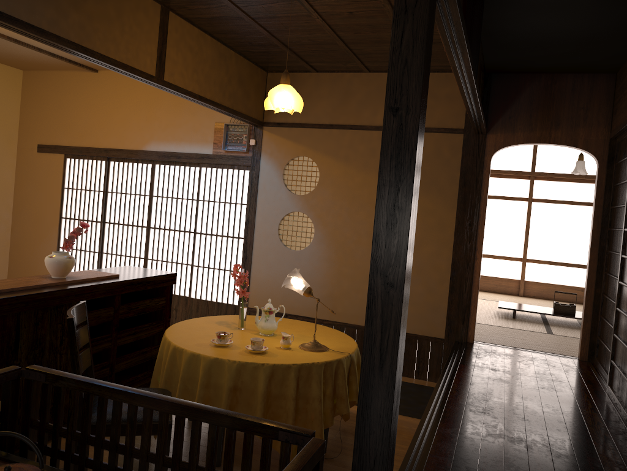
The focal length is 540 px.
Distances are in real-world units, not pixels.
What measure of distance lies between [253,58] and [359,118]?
4.05ft

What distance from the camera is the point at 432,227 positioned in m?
5.35

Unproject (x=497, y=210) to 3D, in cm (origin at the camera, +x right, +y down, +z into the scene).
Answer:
(444, -23, 1311)

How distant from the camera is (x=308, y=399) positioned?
319 centimetres

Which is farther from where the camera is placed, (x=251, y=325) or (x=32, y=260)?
(x=32, y=260)

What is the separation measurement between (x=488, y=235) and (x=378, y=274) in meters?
12.3

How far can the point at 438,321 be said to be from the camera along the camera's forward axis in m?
5.33

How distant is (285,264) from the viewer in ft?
19.3

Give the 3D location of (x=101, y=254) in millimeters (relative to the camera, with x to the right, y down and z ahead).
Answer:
(-2632, 435, 6754)

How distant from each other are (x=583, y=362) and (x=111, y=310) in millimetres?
4022

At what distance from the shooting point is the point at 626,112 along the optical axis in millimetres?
4239

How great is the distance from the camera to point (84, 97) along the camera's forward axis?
6808 millimetres

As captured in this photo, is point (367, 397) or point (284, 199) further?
point (284, 199)

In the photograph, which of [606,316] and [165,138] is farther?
[165,138]

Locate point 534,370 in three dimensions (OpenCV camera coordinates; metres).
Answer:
(1.81, 1.23, 4.44)

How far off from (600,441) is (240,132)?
4460mm

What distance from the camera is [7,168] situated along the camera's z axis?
7.06 meters

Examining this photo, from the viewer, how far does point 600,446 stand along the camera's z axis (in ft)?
9.76

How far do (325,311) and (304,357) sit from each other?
2447 mm

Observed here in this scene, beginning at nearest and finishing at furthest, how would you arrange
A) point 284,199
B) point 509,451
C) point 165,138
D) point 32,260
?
point 509,451
point 284,199
point 165,138
point 32,260

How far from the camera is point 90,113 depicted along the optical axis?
6.77 m

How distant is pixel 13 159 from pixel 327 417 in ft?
19.4

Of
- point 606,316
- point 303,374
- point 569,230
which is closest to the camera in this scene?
point 303,374
